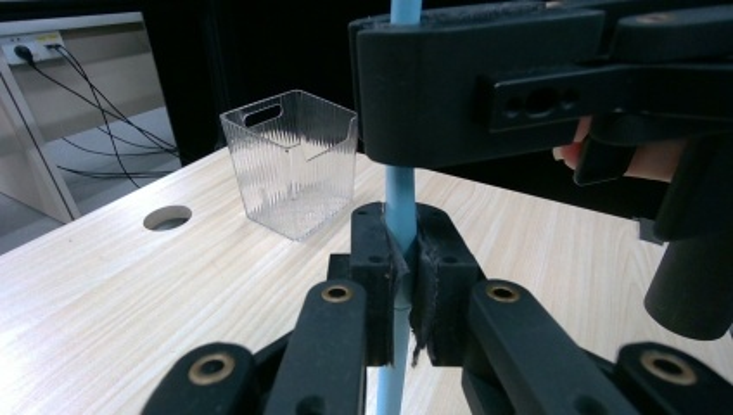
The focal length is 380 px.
Measure the blue handle at (400,191) to pixel (256,277), straight line. Answer in centimeters.
=> 27.7
Measure pixel (25,28) to pixel (540,357), straight line. Answer in centimeters.
=> 160.8
Measure pixel (204,239) to pixel (163,130), straight line. Answer in centimeters.
=> 153.1
Measure pixel (462,331) to pixel (296,315), straight line. Answer in centimeters.
=> 24.1
the depth at the blue handle at (400,191) in centimeters?
=> 8.7
Can you tell how far pixel (256,277) is from the camera in centimeters?
=> 33.4
